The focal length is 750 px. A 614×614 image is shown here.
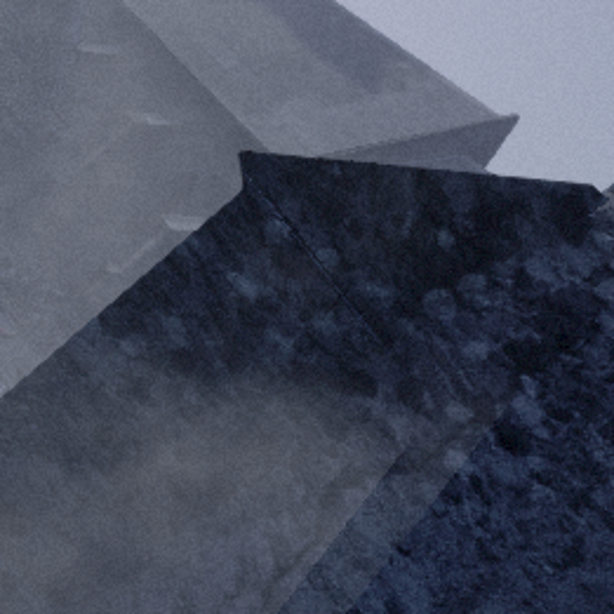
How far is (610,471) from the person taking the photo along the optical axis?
11.9 feet

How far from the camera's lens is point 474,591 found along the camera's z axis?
11.5 ft

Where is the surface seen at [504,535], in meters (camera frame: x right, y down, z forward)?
(0.90, 1.08, 3.60)

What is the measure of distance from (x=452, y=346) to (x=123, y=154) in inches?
773

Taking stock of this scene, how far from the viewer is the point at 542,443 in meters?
3.77

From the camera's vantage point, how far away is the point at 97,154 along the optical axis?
21.8 m

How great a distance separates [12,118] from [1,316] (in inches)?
194

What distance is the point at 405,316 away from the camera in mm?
4278

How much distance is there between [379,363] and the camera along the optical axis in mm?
4235

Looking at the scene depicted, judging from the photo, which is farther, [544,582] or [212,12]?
[212,12]

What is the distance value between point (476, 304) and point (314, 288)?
0.85 meters

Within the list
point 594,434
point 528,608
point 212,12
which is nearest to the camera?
point 528,608

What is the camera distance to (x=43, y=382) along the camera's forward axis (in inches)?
161

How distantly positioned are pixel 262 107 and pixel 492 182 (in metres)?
19.1

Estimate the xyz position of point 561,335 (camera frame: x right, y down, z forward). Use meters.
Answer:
(1.22, 0.17, 4.01)

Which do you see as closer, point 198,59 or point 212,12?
point 198,59

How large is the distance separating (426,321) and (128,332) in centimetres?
164

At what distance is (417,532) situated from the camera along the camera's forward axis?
12.2 ft

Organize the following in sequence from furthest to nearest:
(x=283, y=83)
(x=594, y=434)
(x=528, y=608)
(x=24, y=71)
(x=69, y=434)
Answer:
(x=283, y=83) → (x=24, y=71) → (x=69, y=434) → (x=594, y=434) → (x=528, y=608)

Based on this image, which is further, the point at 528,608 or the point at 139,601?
the point at 139,601

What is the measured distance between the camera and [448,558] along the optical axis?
3617 mm

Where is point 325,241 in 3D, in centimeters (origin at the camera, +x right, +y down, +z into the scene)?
(7, -33, 422)

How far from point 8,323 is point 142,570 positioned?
12.7m
